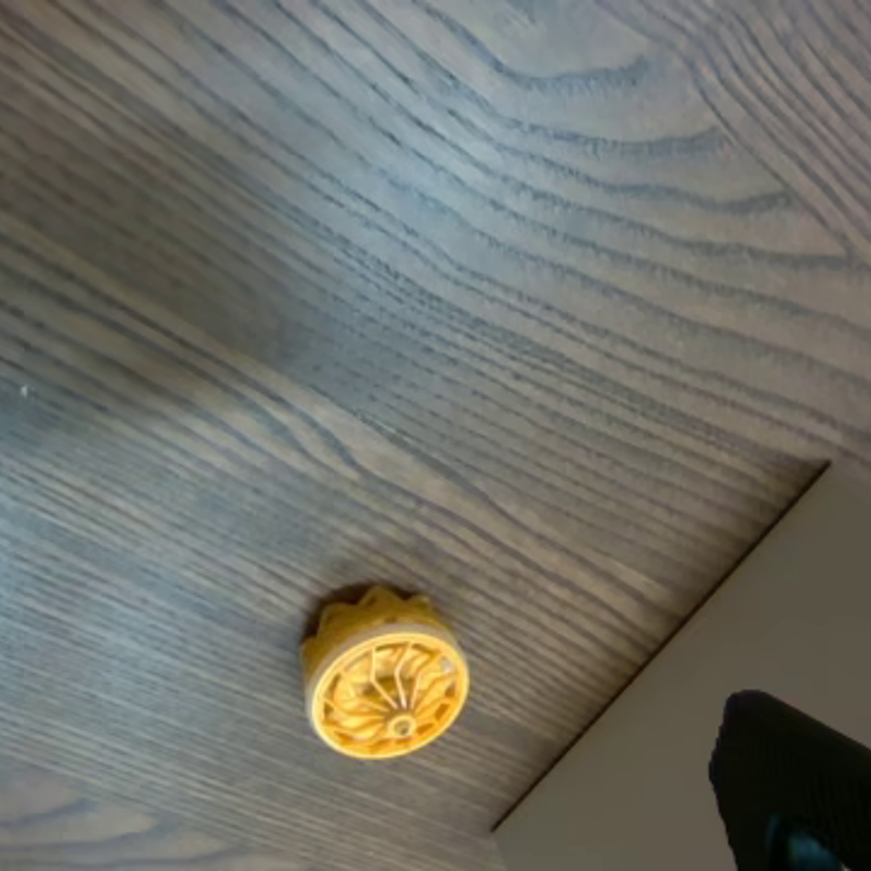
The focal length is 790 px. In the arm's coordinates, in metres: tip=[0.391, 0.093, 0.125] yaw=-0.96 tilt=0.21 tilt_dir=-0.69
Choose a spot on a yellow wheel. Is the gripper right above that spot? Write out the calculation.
Yellow wheel: at (385, 668)
Spot straight below the gripper: (237, 373)
Offset right in the picture: about 0.039 m
Offset up in the picture: about -0.089 m
Picture right, in the arm's axes = (cos(yaw), sin(yaw)) = (cos(-0.96), sin(-0.96)) = (0.574, -0.819)
Picture up, in the arm's axes = (-sin(yaw), cos(yaw)) = (0.819, 0.574)
Move = offset right * picture right + offset up * picture up = 0.039 * (0.574, -0.819) + (-0.089) * (0.819, 0.574) = (-0.051, -0.083) m
New position = tip + move = (0.391, 0.093) + (-0.051, -0.083) = (0.340, 0.010) m
Length of the move = sqrt((-0.051)^2 + (-0.083)^2) = 0.097 m
Lined up (within 0.02 m)? 0.097 >= 0.02, so no
